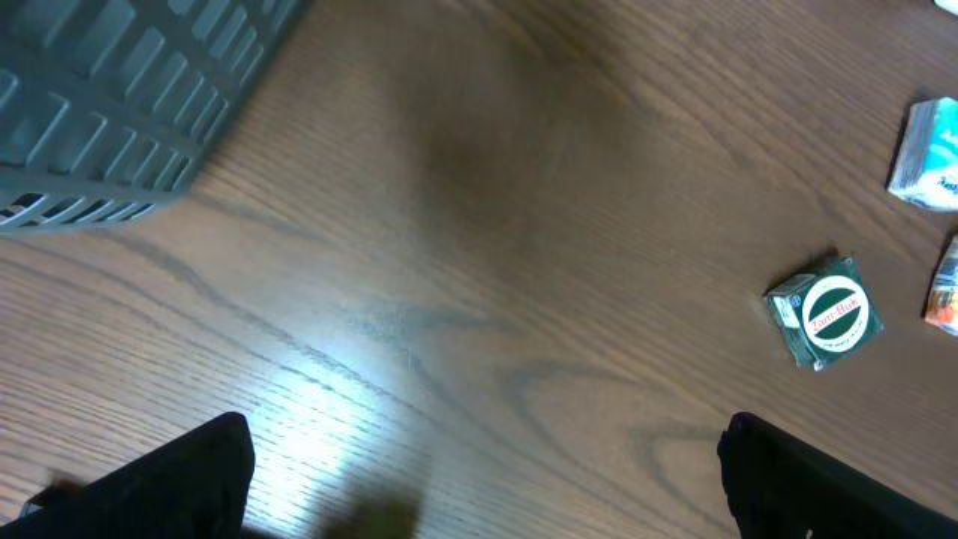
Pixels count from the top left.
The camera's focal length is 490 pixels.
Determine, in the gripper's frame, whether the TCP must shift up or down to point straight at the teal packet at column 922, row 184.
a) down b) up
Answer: a)
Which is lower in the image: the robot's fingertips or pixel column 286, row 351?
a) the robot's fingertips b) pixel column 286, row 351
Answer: a)
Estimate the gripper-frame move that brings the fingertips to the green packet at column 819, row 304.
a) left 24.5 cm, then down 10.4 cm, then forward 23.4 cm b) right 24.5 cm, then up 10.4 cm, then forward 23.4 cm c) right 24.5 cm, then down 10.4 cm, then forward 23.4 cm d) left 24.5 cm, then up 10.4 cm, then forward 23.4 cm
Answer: c)
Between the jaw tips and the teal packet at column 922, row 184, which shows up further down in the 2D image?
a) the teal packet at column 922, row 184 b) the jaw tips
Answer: b)
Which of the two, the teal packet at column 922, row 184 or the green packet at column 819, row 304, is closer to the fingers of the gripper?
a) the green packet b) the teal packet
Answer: a)
